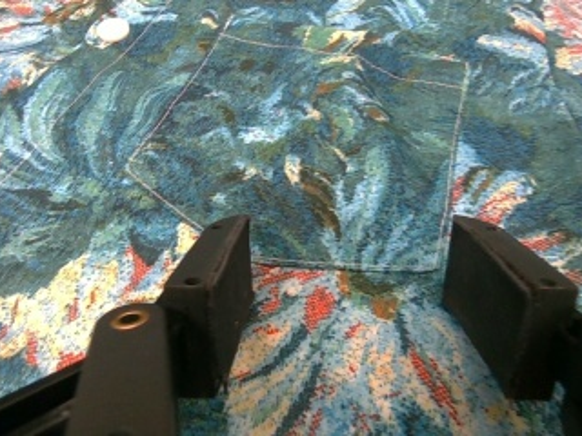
If you measured straight from the point at column 391, row 109 to the pocket at column 321, row 164 with a ruler, what would you get? Answer "n/a" if you can't see it.
4.3 centimetres.
